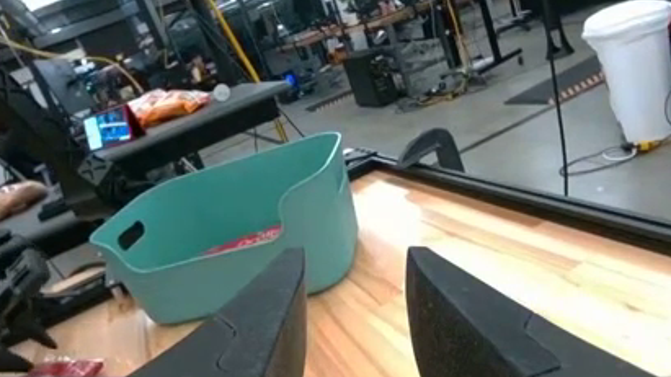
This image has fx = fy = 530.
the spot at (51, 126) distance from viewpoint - 63 cm.
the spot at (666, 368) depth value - 32 cm.
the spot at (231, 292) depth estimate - 50 cm.
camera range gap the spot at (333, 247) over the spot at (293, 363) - 43 cm.
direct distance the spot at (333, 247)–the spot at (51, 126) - 39 cm.
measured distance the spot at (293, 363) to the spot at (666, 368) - 32 cm.
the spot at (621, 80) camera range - 237 cm.
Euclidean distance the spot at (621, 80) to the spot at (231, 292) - 238 cm.
